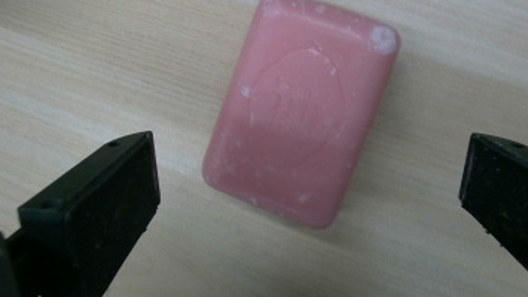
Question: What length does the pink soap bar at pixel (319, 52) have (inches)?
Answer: about 2.9 inches

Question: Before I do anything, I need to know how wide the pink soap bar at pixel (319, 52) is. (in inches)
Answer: about 2.0 inches

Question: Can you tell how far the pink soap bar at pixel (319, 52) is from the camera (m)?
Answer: about 0.110 metres

